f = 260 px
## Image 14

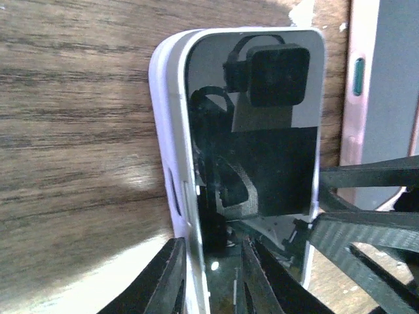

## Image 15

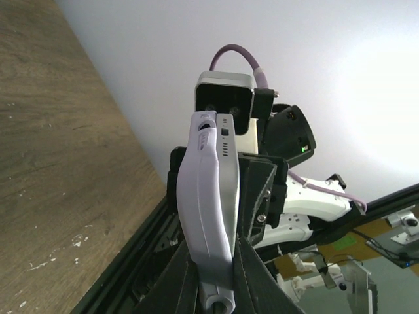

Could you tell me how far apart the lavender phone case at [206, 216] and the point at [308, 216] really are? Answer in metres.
0.463
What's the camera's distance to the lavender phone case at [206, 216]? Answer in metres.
0.076
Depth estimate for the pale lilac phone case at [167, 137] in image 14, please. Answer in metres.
0.087
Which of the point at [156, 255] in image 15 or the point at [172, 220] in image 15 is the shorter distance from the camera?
point at [156, 255] in image 15
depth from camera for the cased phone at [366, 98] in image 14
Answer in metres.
0.132
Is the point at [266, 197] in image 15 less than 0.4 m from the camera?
yes
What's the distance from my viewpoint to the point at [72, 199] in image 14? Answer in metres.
0.083
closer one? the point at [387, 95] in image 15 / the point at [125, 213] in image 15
point at [125, 213] in image 15
